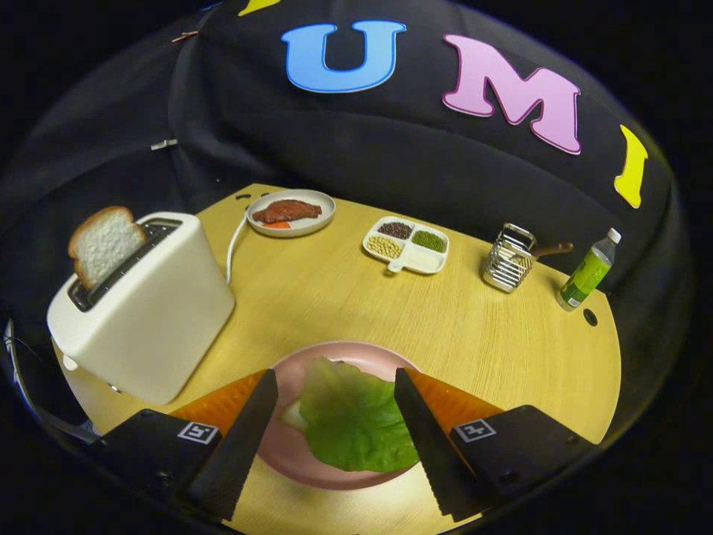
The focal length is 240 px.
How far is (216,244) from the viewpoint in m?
0.447

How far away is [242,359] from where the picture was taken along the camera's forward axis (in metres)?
0.257

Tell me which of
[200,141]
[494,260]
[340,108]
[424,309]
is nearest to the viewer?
[424,309]

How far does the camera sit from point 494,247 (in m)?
0.414

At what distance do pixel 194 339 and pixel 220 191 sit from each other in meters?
0.833

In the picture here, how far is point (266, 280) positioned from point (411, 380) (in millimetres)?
309

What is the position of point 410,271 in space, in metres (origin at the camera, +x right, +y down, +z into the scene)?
(0.096, 0.008, 0.427)

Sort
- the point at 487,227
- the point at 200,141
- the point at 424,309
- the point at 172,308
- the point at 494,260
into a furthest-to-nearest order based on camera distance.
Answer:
1. the point at 200,141
2. the point at 487,227
3. the point at 494,260
4. the point at 424,309
5. the point at 172,308

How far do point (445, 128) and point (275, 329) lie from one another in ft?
1.929

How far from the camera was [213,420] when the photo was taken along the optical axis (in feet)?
0.232

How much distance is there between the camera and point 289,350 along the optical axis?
27.7 centimetres

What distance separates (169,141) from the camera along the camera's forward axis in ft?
1.965

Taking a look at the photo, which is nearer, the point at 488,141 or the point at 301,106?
the point at 488,141

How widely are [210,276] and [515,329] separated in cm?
45.5

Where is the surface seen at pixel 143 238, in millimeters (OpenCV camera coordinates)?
(-238, -42, 195)

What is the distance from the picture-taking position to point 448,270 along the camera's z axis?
0.440 meters

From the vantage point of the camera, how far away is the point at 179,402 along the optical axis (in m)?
0.190

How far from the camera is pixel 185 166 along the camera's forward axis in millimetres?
711

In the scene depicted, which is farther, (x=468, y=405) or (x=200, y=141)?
(x=200, y=141)

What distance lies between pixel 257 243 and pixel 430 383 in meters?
0.440

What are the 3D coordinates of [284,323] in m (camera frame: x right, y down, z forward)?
(-0.096, 0.086, 0.310)

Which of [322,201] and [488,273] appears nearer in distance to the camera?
[488,273]

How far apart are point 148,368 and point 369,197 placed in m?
0.655
